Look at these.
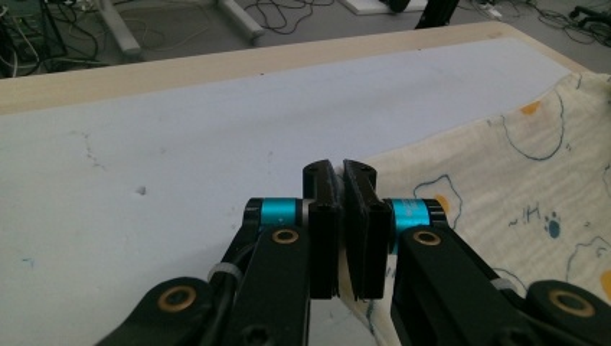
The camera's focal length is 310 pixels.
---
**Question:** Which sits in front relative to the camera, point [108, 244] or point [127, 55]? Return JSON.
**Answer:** {"answer": "point [108, 244]"}

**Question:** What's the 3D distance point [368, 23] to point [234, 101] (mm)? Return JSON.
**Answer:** {"answer_mm": 1952}

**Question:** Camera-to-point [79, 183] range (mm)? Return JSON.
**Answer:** {"answer_mm": 181}

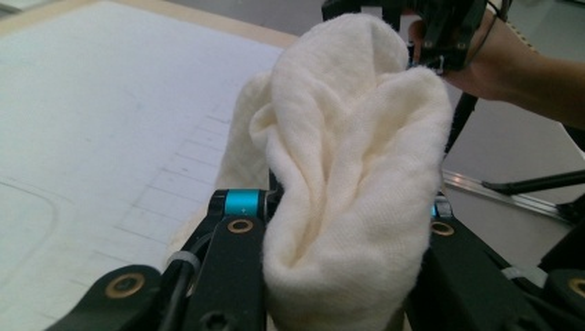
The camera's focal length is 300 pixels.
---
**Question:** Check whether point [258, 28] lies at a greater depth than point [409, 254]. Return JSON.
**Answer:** {"answer": true}

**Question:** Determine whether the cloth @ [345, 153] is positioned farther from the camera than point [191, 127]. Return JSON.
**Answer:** {"answer": false}

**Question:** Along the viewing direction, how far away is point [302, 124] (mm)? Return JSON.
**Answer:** {"answer_mm": 85}

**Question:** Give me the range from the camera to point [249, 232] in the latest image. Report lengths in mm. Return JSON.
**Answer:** {"answer_mm": 75}

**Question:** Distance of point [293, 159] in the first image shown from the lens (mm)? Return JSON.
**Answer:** {"answer_mm": 222}

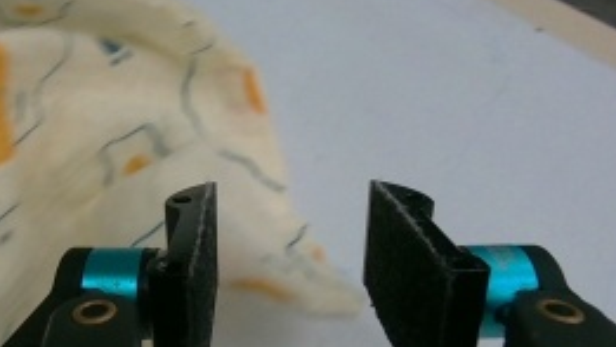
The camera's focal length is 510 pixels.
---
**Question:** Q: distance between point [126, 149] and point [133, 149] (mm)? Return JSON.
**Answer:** {"answer_mm": 2}

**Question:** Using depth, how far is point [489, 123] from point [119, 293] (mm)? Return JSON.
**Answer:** {"answer_mm": 211}

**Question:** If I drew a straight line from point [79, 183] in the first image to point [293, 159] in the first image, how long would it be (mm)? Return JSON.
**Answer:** {"answer_mm": 130}

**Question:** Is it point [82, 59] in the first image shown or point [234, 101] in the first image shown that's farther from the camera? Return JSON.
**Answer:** {"answer": "point [82, 59] in the first image shown"}

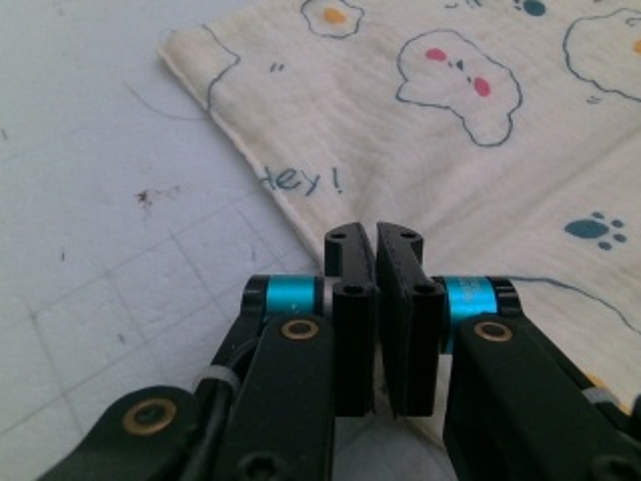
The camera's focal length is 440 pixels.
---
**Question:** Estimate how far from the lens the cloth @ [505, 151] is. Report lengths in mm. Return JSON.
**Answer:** {"answer_mm": 149}

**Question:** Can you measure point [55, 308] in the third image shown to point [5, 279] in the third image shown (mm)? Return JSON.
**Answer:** {"answer_mm": 52}

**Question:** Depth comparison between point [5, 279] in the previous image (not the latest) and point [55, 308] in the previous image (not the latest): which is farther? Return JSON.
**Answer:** {"answer": "point [5, 279] in the previous image (not the latest)"}

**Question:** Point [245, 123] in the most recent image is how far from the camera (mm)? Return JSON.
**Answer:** {"answer_mm": 153}

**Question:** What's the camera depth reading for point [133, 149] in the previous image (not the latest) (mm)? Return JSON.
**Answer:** {"answer_mm": 135}

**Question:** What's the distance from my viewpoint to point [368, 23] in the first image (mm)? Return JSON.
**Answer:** {"answer_mm": 1940}

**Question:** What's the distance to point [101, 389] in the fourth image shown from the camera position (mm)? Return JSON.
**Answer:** {"answer_mm": 104}

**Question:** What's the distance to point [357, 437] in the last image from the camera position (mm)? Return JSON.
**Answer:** {"answer_mm": 100}

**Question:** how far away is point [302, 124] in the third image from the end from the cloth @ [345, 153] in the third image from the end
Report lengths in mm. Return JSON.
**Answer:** {"answer_mm": 16}

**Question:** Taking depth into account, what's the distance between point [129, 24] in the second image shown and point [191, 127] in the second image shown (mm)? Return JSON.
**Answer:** {"answer_mm": 239}

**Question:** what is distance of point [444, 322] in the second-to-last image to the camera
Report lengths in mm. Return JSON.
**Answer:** {"answer_mm": 77}

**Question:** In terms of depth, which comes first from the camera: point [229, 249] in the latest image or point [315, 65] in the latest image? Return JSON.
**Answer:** {"answer": "point [229, 249] in the latest image"}

